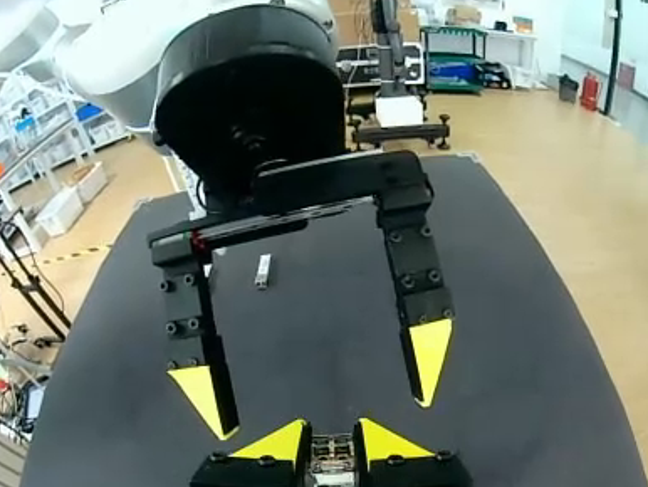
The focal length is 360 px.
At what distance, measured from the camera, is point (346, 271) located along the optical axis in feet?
1.412

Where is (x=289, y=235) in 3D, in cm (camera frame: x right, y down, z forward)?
(-4.9, -1.1, 50.1)

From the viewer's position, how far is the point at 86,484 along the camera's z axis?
242 mm

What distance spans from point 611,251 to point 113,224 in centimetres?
314.5

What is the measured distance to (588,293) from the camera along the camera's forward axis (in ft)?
3.994

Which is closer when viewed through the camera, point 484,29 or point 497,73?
point 484,29

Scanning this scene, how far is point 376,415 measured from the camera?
0.282 meters

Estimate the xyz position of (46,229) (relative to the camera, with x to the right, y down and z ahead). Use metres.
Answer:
(-2.382, -0.227, 2.361)

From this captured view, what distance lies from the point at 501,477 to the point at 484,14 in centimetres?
447.9

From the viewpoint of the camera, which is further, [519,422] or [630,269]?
[630,269]

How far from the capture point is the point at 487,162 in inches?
83.98

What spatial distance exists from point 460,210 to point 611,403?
0.340m

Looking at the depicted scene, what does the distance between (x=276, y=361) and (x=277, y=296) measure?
0.092 meters

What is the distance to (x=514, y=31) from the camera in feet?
10.755

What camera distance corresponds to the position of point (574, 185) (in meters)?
1.853

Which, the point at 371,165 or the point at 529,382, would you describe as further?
the point at 529,382

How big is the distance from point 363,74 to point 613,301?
9.014 ft

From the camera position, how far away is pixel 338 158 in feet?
0.510

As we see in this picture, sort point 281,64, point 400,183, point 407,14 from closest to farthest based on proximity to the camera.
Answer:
point 281,64 → point 400,183 → point 407,14

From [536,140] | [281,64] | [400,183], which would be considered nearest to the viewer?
[281,64]

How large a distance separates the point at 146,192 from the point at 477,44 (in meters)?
3.674

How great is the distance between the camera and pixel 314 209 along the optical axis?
0.528 ft

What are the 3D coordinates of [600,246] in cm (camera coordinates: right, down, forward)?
(140.7, -4.4, 142.0)
